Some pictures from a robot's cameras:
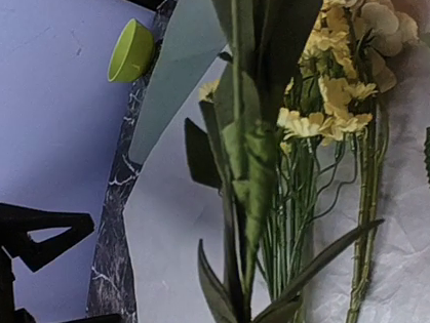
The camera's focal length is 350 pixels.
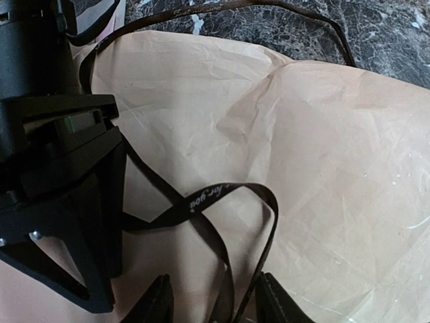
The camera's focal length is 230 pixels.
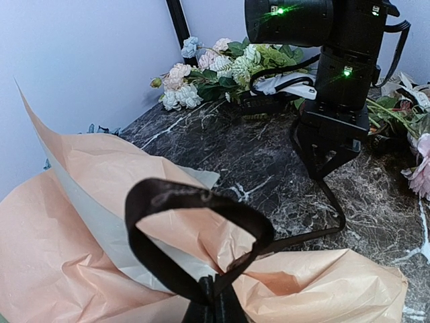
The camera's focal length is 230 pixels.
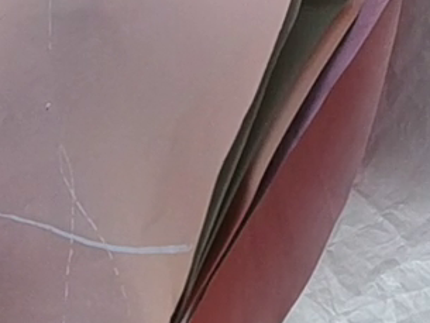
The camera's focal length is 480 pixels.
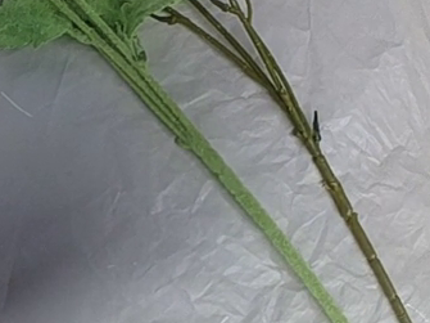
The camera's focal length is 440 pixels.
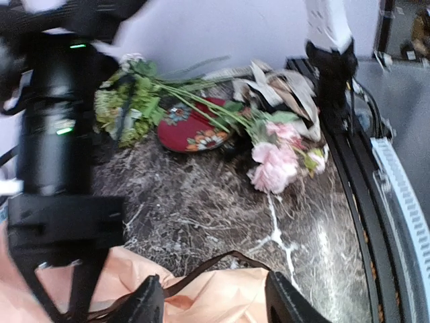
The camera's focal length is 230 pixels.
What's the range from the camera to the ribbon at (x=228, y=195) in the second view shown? 0.107 m
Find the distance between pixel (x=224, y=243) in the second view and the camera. 0.107 m
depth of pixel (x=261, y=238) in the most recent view 0.283 m
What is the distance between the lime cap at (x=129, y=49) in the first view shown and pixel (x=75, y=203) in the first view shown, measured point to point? 0.306 m
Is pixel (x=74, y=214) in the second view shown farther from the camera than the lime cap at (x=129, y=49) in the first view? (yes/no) no
